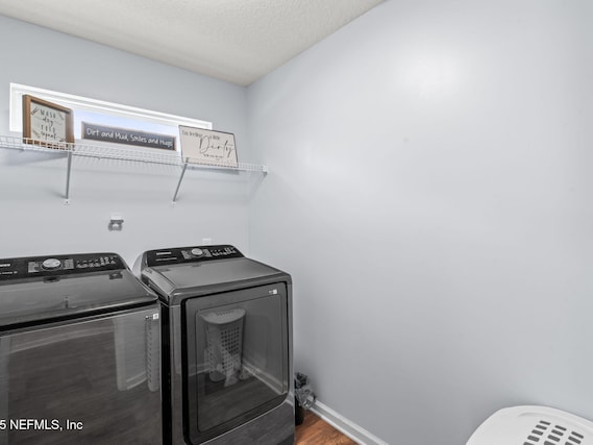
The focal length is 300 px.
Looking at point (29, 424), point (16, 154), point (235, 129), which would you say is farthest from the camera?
point (235, 129)

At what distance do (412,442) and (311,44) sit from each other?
247 cm

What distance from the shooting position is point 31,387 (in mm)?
1014

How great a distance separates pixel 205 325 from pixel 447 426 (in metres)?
1.25

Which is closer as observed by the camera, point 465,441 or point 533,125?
point 533,125

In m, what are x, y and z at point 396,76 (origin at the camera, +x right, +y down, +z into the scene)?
(0.54, -0.78, 1.61)

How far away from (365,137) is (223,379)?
1.52 m

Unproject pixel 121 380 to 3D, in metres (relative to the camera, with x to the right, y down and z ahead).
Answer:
(-0.68, 0.61, 1.18)

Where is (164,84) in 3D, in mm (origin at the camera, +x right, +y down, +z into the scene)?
(-1006, -1046, 2315)

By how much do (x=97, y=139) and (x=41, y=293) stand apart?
4.05ft

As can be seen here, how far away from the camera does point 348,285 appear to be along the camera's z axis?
74.5 inches

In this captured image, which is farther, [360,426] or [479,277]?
[360,426]

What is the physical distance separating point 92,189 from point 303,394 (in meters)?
1.97

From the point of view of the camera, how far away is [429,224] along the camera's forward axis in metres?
1.50

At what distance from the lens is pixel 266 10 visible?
170cm

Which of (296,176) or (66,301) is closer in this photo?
(66,301)

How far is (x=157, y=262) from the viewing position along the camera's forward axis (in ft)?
6.13

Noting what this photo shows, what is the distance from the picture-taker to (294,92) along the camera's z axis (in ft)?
7.40

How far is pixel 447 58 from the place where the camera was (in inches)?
55.6

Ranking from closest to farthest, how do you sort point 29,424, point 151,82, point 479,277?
point 29,424, point 479,277, point 151,82

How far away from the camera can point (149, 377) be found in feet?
4.13

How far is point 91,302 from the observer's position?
1168 mm

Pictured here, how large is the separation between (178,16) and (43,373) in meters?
1.85
